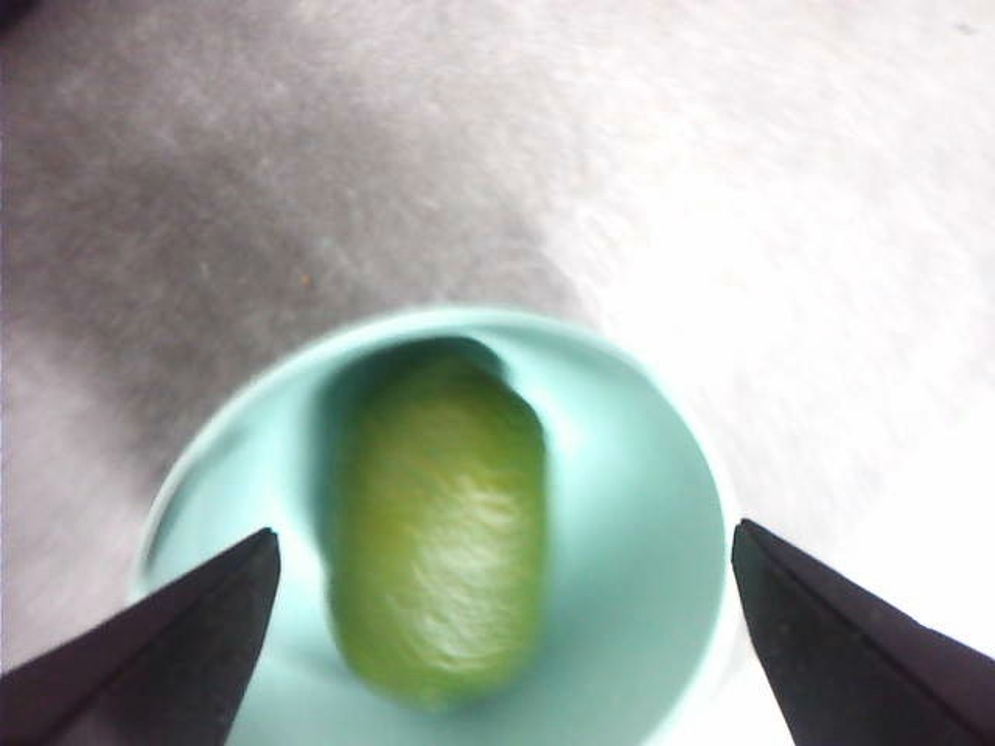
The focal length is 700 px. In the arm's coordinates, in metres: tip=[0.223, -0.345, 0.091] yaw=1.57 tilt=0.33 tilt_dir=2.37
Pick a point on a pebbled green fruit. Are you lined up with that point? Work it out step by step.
Pebbled green fruit: pixel (437, 536)
Where the gripper would land: (489, 505)
Offset right in the picture ~ -0.011 m
Offset up in the picture ~ -0.006 m
Picture right, in the arm's axes = (cos(yaw), sin(yaw)) = (cos(1.57), sin(1.57)) = (0.001, 1.000)
Picture up, in the arm's axes = (-sin(yaw), cos(yaw)) = (-1.000, 0.001)
Move = offset right * picture right + offset up * picture up = -0.011 * (0.001, 1.000) + (-0.006) * (-1.000, 0.001) = (0.006, -0.011) m
New position = tip + move = (0.223, -0.345) + (0.006, -0.011) = (0.229, -0.356) m
Length of the move = sqrt(0.006**2 + (-0.011)**2) = 0.013 m
Lined up (within 0.02 m)? 0.013 < 0.02, so yes
